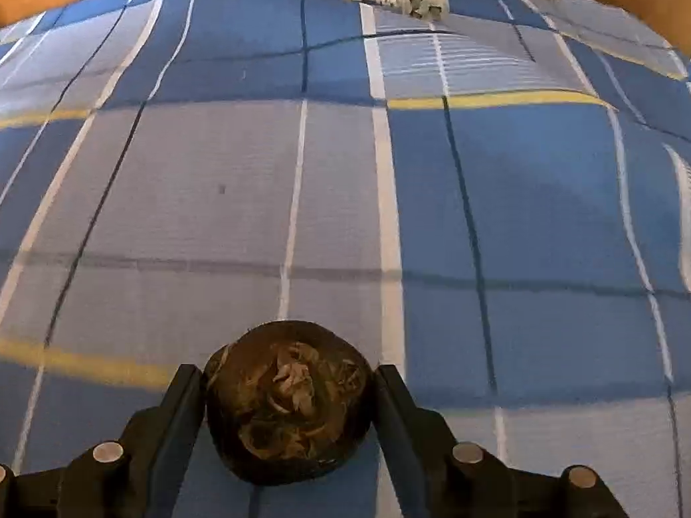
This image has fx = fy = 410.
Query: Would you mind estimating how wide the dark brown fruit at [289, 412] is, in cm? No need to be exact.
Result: 4 cm.
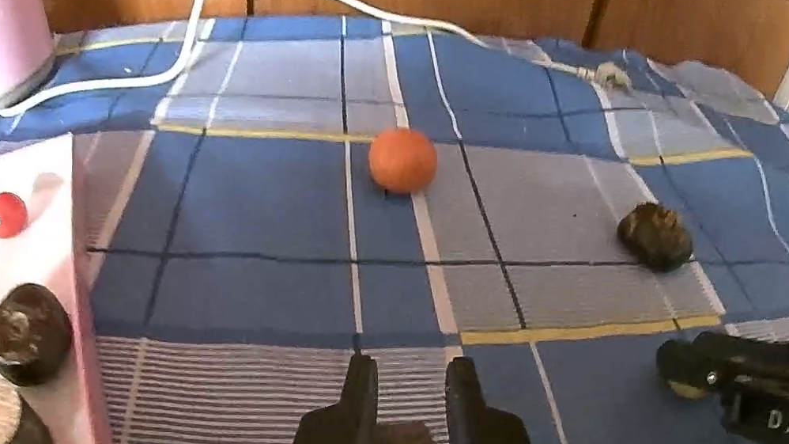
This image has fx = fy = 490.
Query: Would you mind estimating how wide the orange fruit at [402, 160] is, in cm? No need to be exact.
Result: 4 cm.
